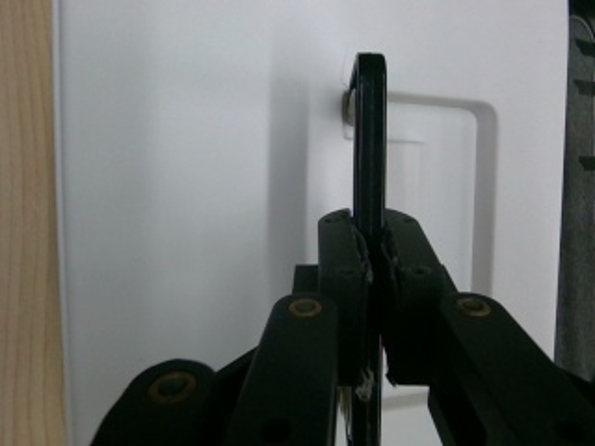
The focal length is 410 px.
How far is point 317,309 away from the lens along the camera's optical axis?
0.073 m

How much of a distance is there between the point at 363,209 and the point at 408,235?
1.3 centimetres

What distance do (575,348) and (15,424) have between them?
1.456 metres

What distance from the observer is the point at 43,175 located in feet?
0.867

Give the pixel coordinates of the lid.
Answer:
(199, 186)

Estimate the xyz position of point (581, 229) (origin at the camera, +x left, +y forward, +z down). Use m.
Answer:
(-0.920, 1.230, 0.021)

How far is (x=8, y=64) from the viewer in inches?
10.24

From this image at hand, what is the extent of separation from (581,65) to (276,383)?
159.9cm

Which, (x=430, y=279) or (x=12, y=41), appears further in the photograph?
(x=12, y=41)

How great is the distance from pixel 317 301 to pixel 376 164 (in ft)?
0.138

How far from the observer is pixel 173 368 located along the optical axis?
6.2 centimetres

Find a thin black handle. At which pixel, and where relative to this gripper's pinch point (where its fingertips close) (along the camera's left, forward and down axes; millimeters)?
(369, 131), offset (1, -12, -29)

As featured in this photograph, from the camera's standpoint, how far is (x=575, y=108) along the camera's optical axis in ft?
4.036

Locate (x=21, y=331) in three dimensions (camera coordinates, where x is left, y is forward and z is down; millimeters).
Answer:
(167, 260, 66)

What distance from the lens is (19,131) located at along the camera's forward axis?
0.261m

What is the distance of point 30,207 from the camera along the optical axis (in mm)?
262

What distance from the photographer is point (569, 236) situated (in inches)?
47.81

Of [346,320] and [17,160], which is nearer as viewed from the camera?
[346,320]

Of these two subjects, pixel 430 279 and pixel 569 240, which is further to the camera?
pixel 569 240
